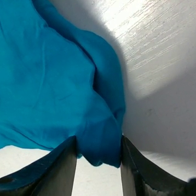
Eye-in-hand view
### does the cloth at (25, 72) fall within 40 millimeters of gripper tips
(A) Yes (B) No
B

